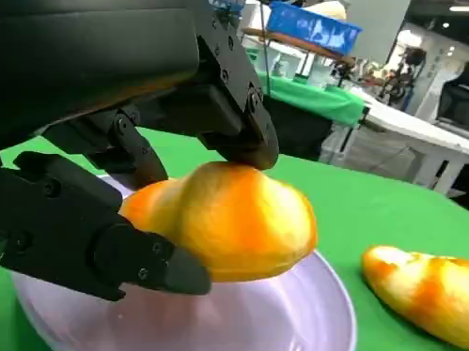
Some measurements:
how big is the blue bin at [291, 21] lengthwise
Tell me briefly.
I'd guess 22.4 centimetres.
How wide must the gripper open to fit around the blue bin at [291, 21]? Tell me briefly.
Around 7.0 centimetres, I'd say.
